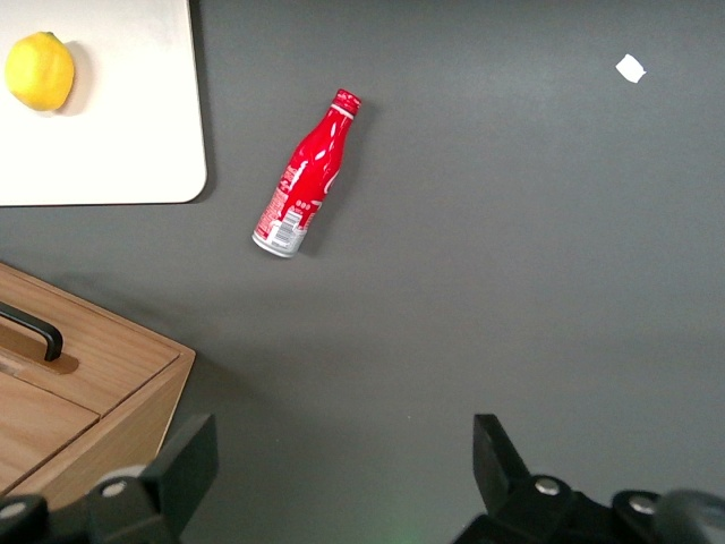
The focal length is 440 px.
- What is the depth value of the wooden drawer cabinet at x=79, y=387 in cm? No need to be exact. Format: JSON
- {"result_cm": 42}
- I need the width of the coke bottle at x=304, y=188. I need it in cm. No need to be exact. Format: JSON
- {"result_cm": 5}
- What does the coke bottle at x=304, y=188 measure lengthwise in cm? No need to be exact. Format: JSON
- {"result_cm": 19}
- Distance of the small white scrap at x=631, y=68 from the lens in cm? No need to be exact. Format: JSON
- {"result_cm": 46}
